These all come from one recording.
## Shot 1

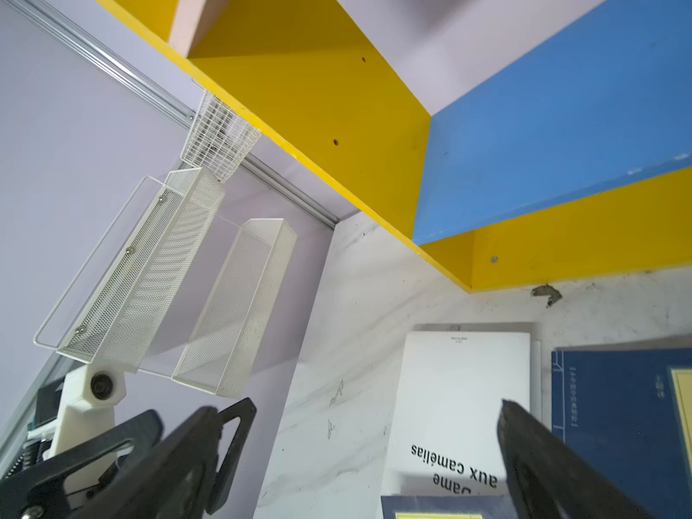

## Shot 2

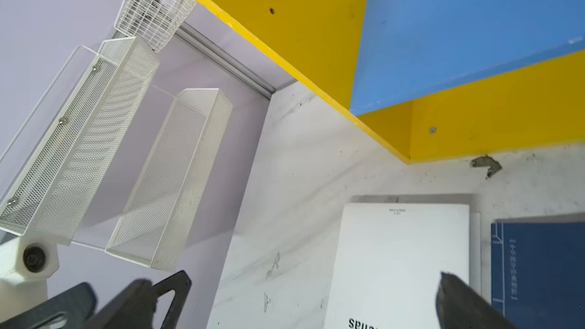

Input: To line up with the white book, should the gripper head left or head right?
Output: right
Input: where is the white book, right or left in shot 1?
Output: right
